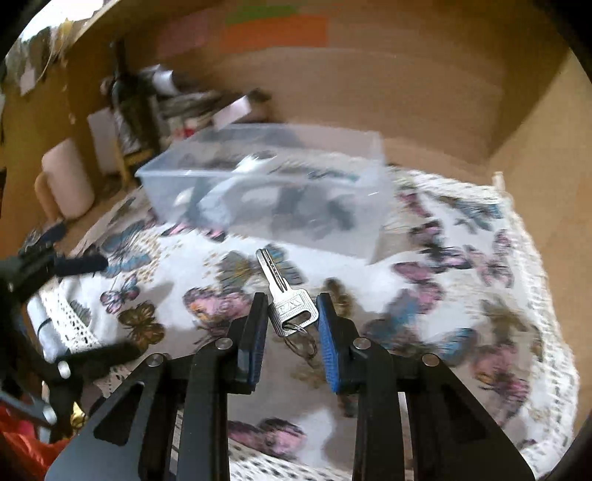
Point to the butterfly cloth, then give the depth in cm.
(425, 315), 15.8 cm
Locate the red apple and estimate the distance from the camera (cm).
not found
